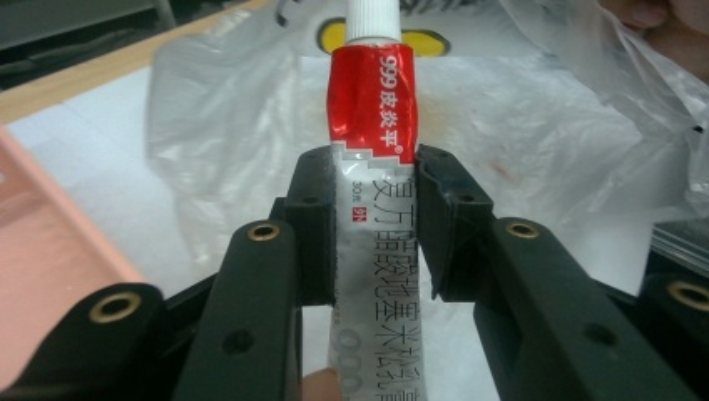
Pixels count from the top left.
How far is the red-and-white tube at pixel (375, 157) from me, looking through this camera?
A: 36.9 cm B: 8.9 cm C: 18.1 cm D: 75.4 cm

B

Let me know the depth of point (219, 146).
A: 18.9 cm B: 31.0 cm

B

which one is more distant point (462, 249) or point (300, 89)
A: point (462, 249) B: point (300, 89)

B

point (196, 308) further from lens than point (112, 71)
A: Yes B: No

B

